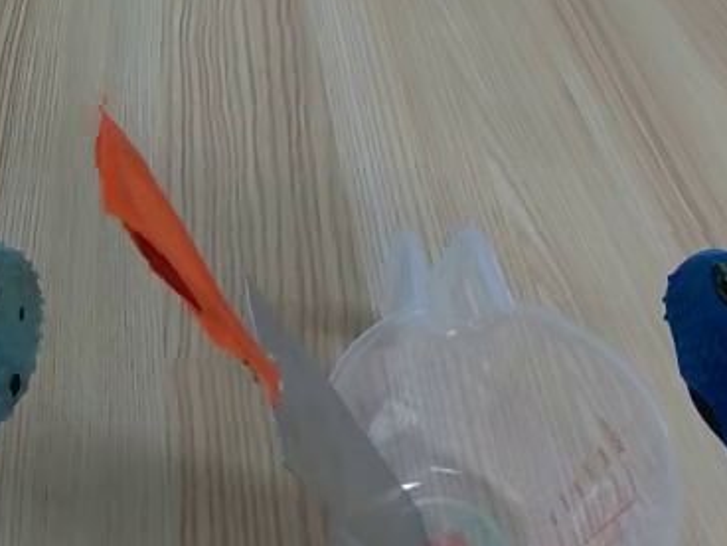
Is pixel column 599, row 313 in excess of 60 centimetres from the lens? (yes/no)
No
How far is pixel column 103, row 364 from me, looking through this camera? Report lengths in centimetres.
29.1
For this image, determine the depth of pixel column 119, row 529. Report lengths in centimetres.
25.5
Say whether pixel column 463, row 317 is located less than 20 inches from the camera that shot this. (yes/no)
Yes
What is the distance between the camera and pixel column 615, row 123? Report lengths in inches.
16.5
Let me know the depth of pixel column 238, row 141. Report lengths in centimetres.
37.3
